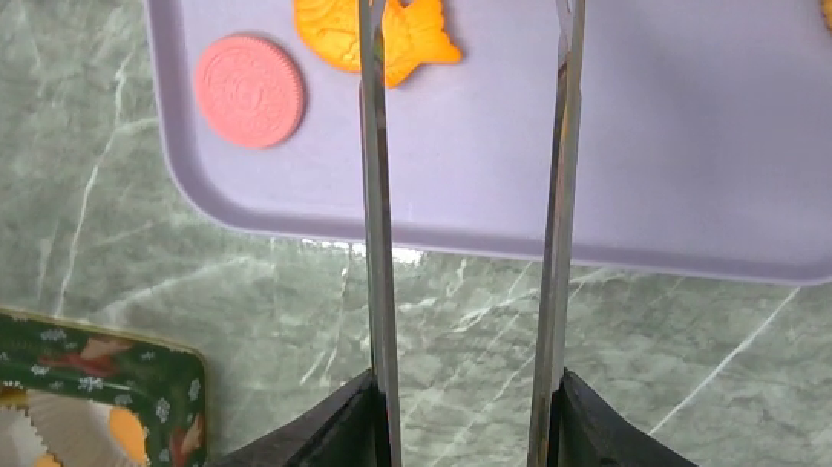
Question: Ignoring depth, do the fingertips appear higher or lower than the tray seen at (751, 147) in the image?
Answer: Lower

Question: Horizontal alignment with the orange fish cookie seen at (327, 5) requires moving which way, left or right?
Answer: Left

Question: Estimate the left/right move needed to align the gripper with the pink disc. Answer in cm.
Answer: 9.4 centimeters to the left

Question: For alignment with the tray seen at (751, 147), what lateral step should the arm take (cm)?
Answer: 11.2 centimeters to the right

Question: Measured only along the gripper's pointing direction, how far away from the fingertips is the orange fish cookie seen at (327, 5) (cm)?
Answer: Approx. 14.7 centimeters

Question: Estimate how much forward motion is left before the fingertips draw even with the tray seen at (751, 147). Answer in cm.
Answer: Approx. 12.9 centimeters

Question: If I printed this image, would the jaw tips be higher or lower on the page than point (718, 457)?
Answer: Higher

